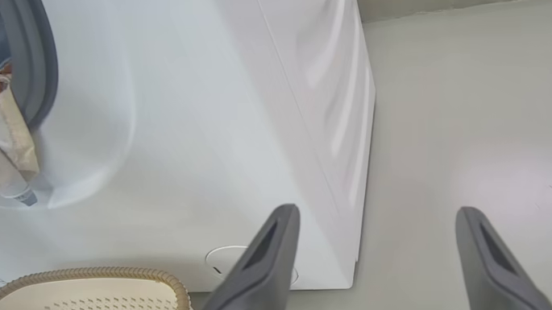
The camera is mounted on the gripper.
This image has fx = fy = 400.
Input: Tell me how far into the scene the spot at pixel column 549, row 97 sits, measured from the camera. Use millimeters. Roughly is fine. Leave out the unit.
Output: 591
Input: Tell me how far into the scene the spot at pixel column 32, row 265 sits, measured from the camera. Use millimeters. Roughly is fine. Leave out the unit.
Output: 571
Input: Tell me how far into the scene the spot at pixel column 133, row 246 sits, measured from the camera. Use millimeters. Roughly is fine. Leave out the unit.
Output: 484
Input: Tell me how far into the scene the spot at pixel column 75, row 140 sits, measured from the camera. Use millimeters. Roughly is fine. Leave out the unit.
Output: 395
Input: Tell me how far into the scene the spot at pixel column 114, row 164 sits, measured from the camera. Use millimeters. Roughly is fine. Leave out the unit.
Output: 385
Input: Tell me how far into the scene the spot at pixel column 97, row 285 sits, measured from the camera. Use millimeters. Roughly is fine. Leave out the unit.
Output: 497
